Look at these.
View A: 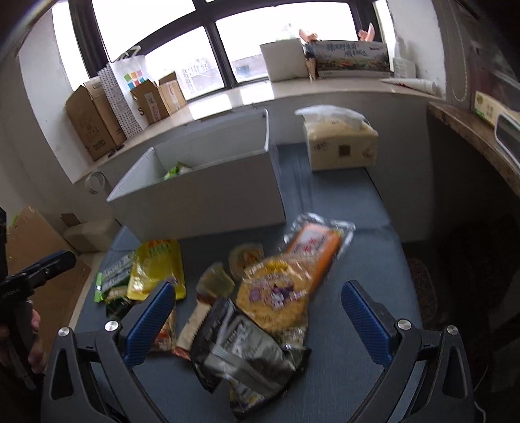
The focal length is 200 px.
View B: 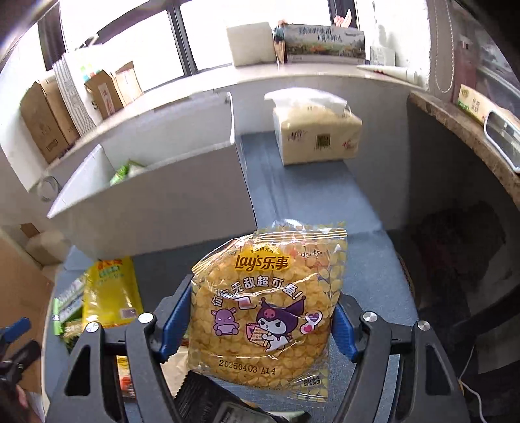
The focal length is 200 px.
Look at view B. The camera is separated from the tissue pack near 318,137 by 27.8 cm.
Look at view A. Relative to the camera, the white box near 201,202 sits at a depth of 27.4 cm.
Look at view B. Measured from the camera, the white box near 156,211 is 19.6 cm away.
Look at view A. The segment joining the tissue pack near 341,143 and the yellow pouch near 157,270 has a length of 37.0 cm.
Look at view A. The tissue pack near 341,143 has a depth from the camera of 31.4 cm.
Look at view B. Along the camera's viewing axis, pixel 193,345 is 9.2 cm out.
